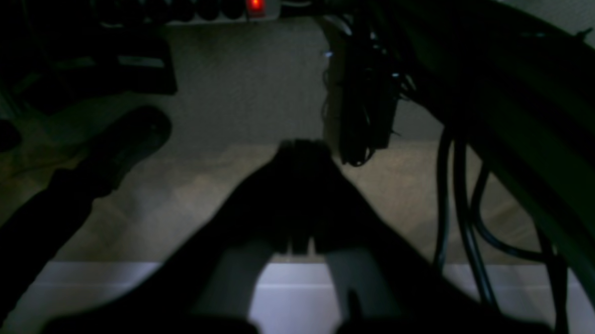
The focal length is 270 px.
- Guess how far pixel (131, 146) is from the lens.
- Its depth is about 67.2 centimeters.
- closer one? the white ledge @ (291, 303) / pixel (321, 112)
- That's pixel (321, 112).
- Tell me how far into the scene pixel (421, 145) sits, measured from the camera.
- Somewhere near 75.6 centimeters.
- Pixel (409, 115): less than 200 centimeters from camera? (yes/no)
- yes
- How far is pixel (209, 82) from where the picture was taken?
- 65.4 centimeters or so.
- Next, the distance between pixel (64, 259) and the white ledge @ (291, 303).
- 97.9 centimeters
